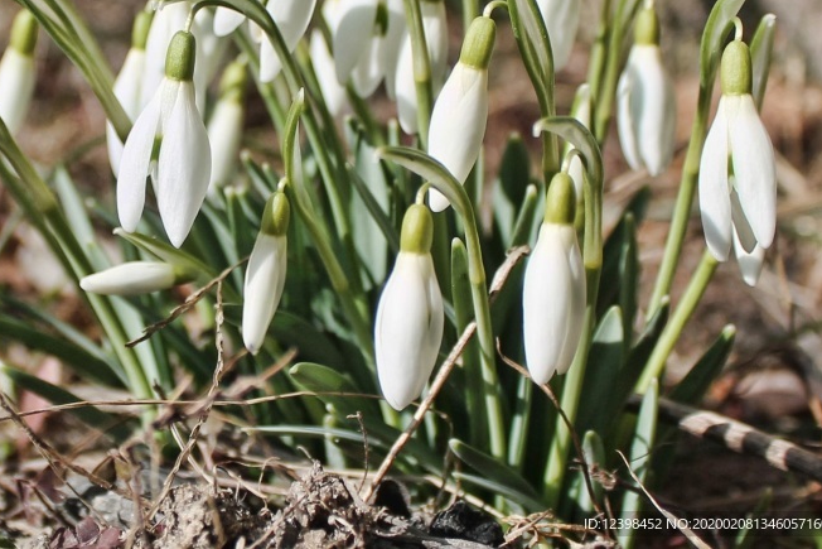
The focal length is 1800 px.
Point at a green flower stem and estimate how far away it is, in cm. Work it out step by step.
Pixel: (682, 201)
Edge pixels: (651, 317), (710, 78)
Apparent span = sqrt((710 - 651)^2 + (317 - 78)^2) = 246 px
Actual span: about 3.5 cm
Distance from the camera = focal length * actual span / apparent span = 1800 * 3.5 / 246 = 25.6 cm
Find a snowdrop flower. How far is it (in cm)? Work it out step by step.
Pixel: (739, 172)
Edge pixels: (736, 41), (749, 283)
Apparent span = sqrt((749 - 736)^2 + (283 - 41)^2) = 242 px
Actual span: about 3.2 cm
Distance from the camera = focal length * actual span / apparent span = 1800 * 3.2 / 242 = 23.8 cm
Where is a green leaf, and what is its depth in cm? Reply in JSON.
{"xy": [523, 14], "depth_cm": 24.9}
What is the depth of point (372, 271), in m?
0.27
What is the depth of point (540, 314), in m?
0.23
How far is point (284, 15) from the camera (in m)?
0.24
